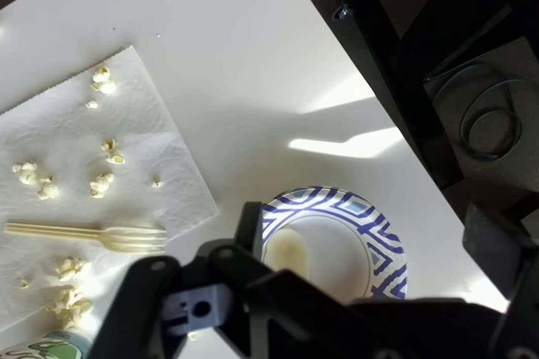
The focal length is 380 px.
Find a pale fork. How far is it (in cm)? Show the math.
Position in the image: (129, 240)
Edges: (7, 233), (166, 241)
Apparent size = √((166 − 7)² + (241 − 233)²) = 159 px
True size ≈ 14.9 cm
Depth = focal length × true size / apparent size = 380 × 14.9 / 159 = 35.6 cm
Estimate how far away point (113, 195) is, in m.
0.352
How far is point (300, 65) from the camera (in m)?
0.358
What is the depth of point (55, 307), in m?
0.348
